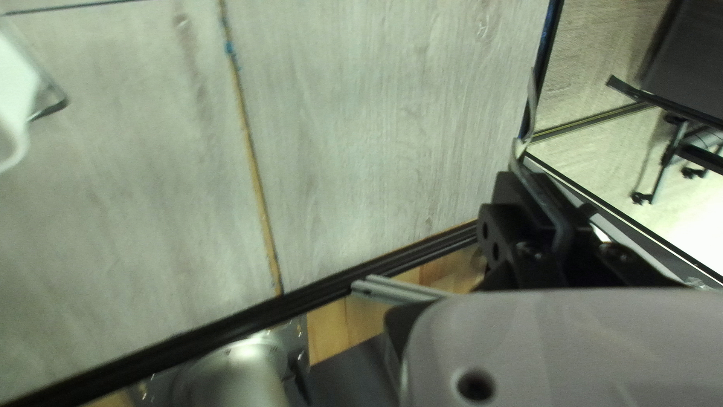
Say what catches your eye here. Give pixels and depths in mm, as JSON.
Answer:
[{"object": "chair", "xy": [690, 140], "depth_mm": 2232}, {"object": "fork", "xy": [531, 112], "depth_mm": 469}]

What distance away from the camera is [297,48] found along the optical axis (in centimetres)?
30.7

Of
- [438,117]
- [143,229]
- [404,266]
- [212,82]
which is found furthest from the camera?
[404,266]

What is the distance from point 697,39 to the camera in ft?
5.670

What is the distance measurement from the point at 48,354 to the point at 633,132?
2.687 m

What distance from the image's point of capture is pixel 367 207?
0.431 meters

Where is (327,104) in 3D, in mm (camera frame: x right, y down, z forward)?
(-27, -84, 345)

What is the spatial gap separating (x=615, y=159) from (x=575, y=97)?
59.0cm

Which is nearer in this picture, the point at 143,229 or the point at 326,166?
the point at 143,229

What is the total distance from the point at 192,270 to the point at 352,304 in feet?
0.705

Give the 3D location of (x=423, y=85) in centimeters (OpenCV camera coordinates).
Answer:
(6.1, -11.0, 38.1)

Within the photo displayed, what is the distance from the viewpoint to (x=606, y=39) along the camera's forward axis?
189.0 cm

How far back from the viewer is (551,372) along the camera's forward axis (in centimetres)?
6.6

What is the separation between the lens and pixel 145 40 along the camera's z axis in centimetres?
26.0

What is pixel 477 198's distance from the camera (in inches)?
20.13

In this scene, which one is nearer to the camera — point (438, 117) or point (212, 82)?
point (212, 82)

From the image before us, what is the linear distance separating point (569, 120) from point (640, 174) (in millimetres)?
880

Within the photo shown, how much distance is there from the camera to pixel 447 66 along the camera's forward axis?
381 millimetres
